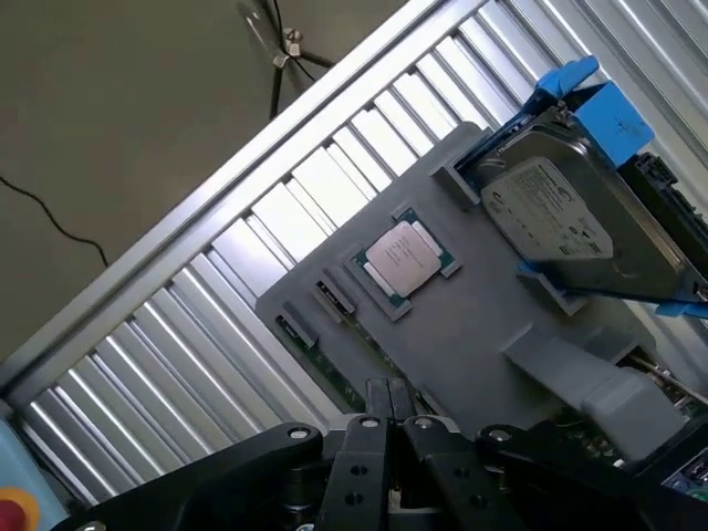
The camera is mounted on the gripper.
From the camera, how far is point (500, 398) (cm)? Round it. 31 centimetres
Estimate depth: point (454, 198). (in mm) 305 millimetres
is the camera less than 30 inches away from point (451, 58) Yes
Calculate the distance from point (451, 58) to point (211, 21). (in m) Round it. 1.13 metres
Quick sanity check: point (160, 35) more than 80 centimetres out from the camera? Yes
